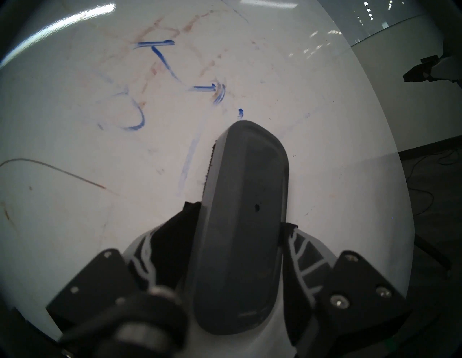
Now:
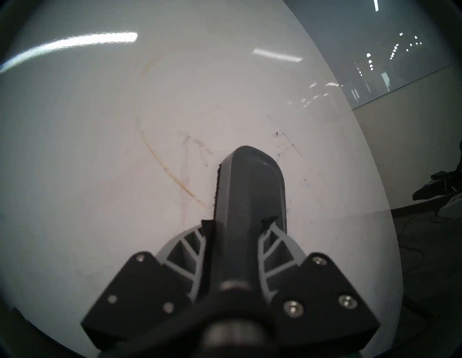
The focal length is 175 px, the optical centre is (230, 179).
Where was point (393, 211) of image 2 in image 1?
[400, 153]
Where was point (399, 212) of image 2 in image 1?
[407, 155]
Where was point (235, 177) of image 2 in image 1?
moved
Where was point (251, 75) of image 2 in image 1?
out of view
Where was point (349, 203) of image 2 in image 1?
[328, 84]
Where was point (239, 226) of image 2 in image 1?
moved
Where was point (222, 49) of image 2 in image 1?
out of view
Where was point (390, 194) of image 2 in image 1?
[396, 136]
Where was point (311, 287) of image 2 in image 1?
on the gripper
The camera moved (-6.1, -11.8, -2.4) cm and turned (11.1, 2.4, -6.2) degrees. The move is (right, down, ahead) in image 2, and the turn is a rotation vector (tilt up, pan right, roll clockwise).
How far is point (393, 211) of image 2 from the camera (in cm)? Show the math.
Match in image 1: (400, 153)
Lens distortion: too large to triangulate
Estimated depth ≈ 169.5 cm
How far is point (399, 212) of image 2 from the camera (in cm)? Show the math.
Match in image 1: (407, 155)
Lens distortion: too large to triangulate
Estimated depth ≈ 164.9 cm
